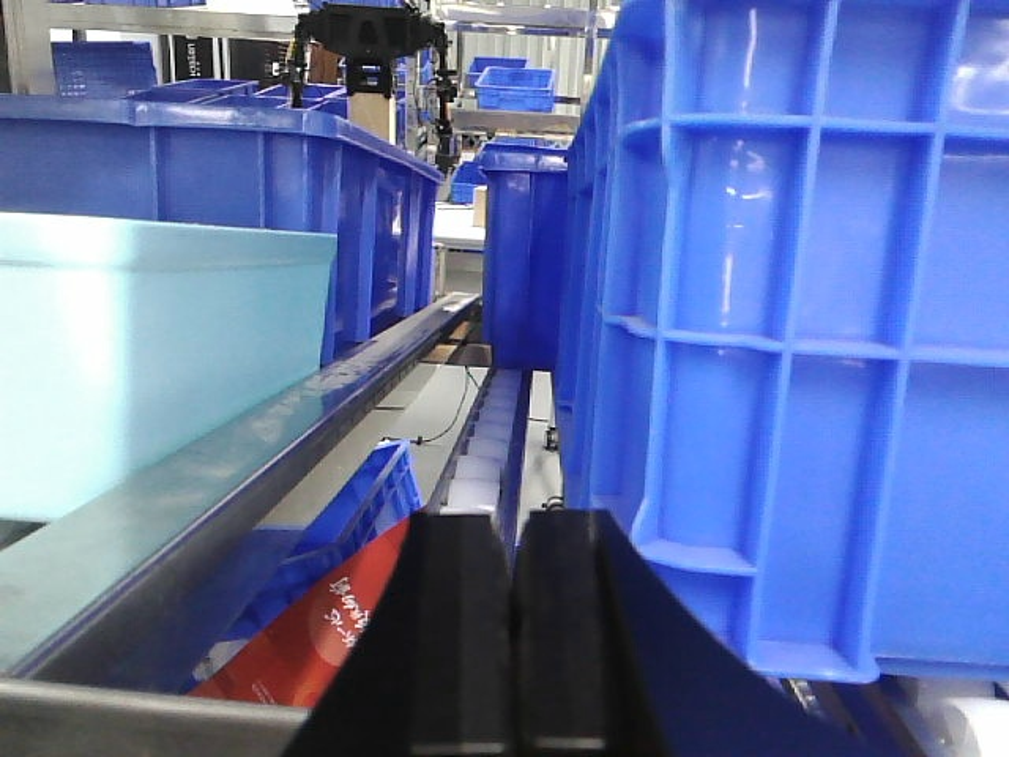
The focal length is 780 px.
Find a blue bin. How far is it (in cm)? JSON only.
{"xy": [527, 177], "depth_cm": 62.2}
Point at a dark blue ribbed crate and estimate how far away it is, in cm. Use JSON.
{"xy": [120, 158], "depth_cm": 49.1}
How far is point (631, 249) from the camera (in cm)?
21.7
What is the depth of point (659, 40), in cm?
19.6
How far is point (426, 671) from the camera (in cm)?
7.7
